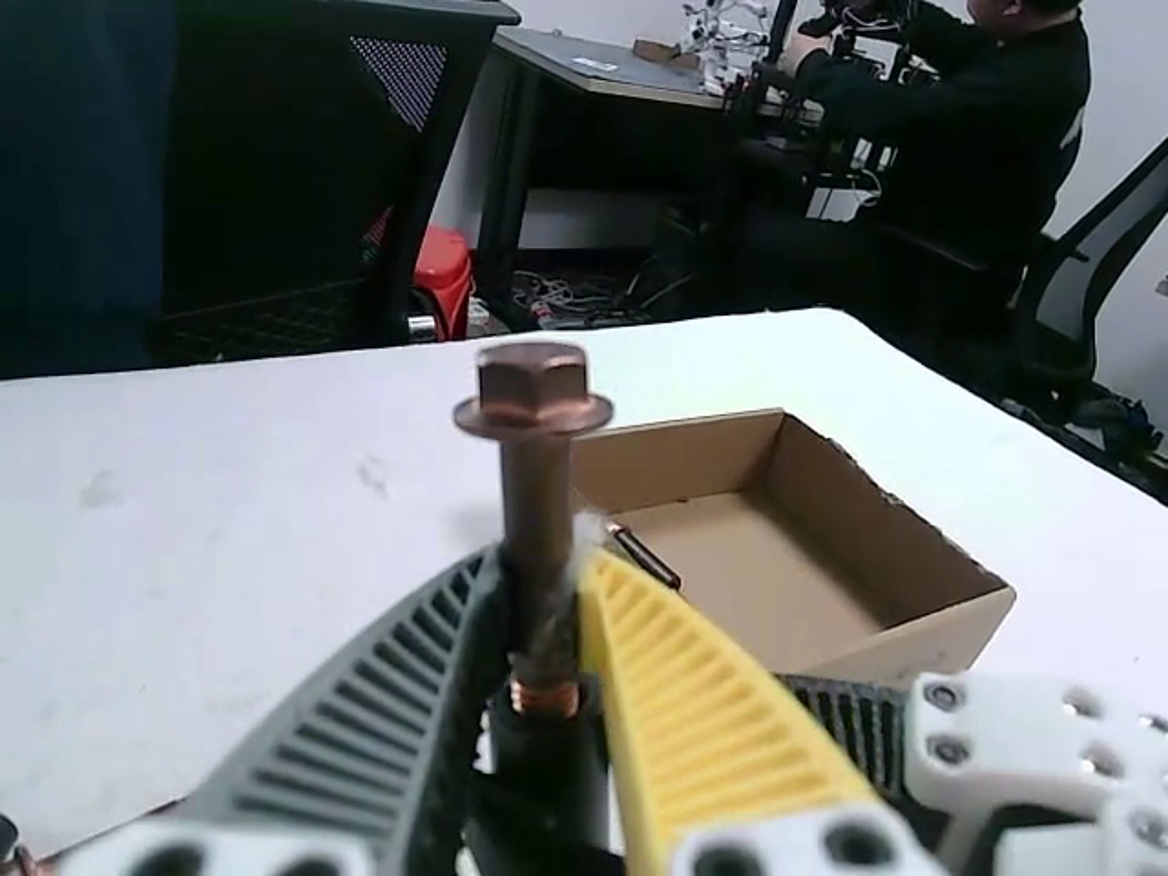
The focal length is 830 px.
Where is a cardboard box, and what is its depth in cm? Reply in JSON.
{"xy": [915, 533], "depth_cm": 35.4}
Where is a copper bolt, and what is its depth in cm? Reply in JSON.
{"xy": [531, 422], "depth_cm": 10.9}
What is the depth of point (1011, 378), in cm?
152.1
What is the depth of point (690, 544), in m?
0.38
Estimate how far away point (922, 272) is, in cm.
147.4
